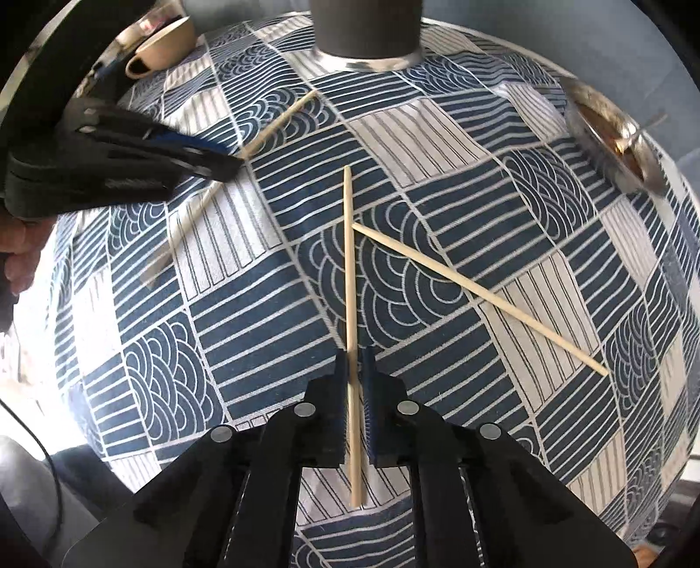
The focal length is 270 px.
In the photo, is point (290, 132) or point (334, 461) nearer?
point (334, 461)

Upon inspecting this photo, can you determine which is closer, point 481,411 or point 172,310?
point 481,411

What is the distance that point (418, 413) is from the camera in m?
0.074

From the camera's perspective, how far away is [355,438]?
11.4 cm

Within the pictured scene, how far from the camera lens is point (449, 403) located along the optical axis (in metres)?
0.117

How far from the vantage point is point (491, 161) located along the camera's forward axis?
0.480ft

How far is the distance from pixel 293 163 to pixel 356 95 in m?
0.084

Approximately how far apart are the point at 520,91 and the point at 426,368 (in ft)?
0.875

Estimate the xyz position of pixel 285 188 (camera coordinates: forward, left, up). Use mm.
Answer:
(151, 39, 61)

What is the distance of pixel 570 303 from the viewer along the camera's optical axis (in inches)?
4.76

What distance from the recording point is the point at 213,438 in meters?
0.060

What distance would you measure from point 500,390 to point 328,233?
12.3 cm

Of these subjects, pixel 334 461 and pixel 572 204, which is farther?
pixel 572 204

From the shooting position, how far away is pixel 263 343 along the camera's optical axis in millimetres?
130

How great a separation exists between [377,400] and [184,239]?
150 millimetres

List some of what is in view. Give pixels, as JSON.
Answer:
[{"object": "metal bowl", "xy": [613, 140]}, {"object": "beige cup", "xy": [163, 45]}]

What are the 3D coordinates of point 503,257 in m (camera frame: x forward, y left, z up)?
(0.131, -0.086, 0.018)

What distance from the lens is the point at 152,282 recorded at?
144 mm
